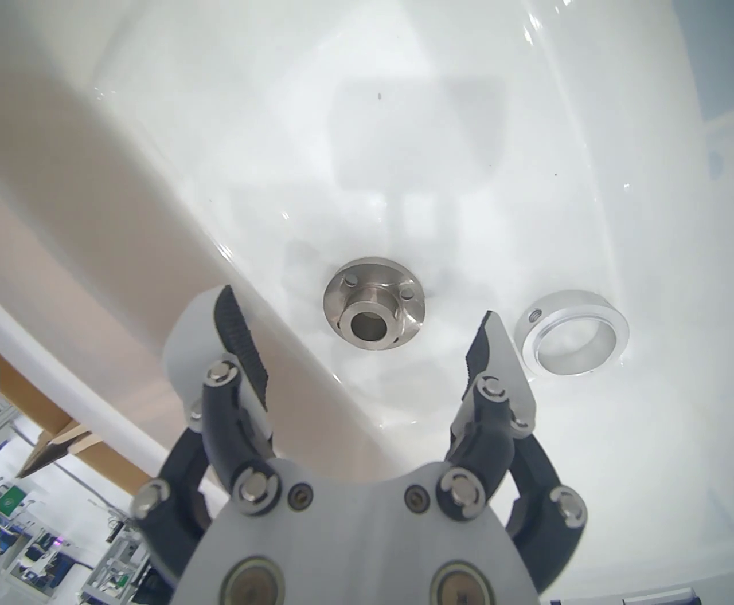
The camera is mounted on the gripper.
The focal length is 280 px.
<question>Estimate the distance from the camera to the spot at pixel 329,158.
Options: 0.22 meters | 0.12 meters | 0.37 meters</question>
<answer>0.12 meters</answer>
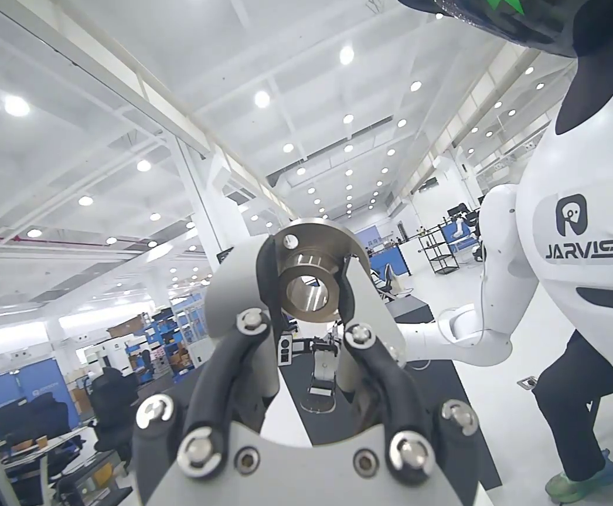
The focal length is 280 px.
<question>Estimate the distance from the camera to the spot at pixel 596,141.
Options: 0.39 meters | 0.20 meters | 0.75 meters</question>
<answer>0.20 meters</answer>
